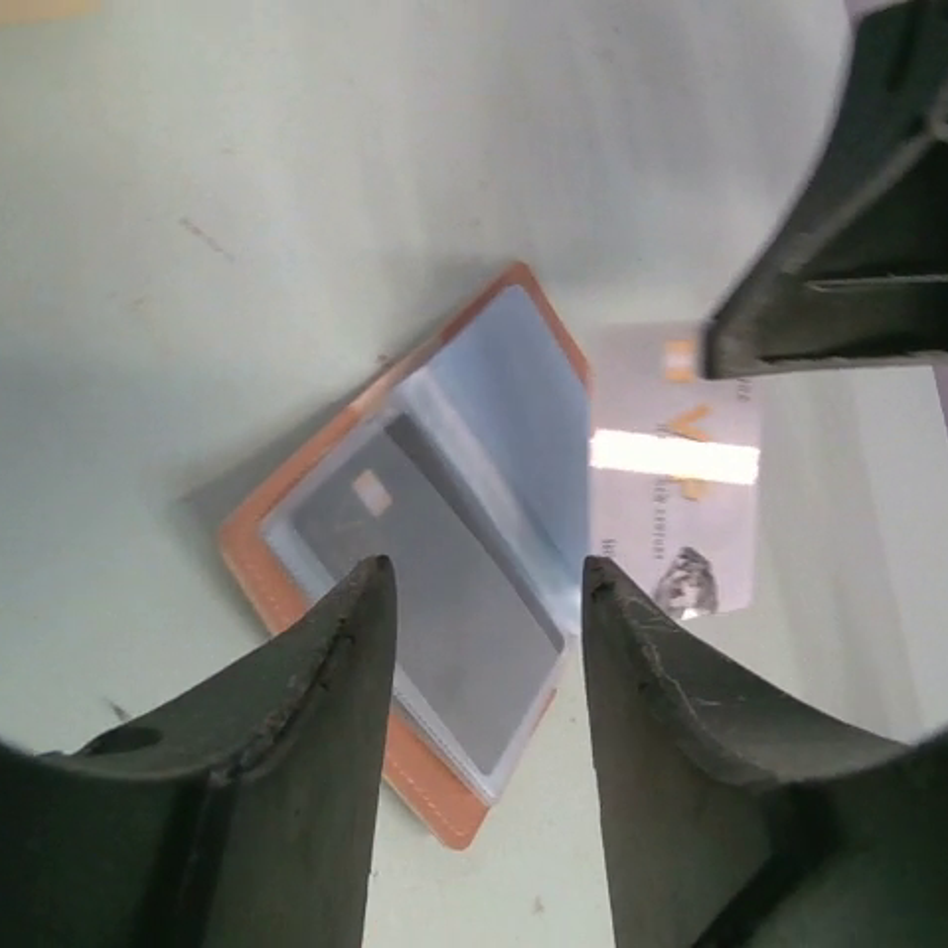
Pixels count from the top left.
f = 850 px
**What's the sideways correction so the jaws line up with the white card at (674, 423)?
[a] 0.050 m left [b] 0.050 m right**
b

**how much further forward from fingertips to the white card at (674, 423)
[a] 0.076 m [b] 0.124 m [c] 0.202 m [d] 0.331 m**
a

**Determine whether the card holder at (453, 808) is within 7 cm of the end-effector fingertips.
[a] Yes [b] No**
b

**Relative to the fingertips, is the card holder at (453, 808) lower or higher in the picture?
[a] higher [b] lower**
b

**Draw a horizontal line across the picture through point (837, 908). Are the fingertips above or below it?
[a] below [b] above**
b

